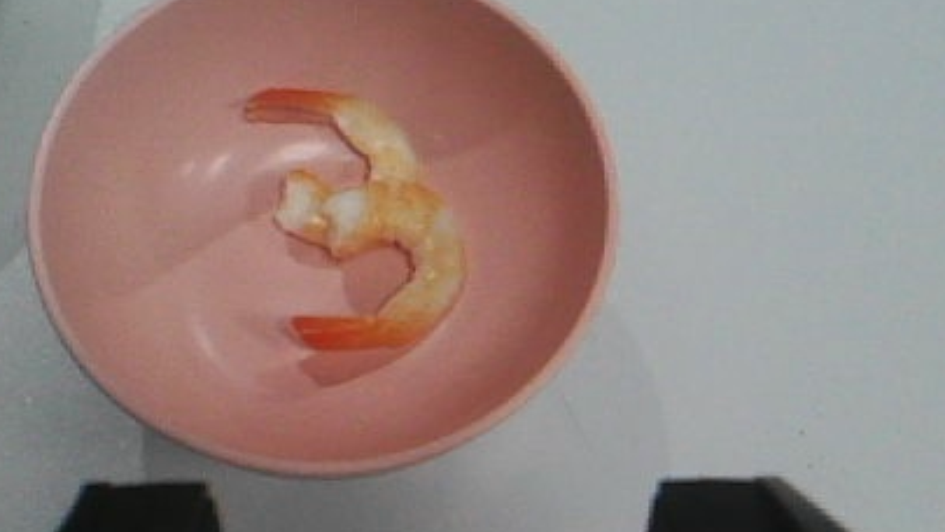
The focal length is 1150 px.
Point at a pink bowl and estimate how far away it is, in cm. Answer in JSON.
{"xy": [169, 274], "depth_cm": 30.7}
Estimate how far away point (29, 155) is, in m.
0.338
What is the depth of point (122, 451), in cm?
30.0
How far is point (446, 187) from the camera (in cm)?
32.0
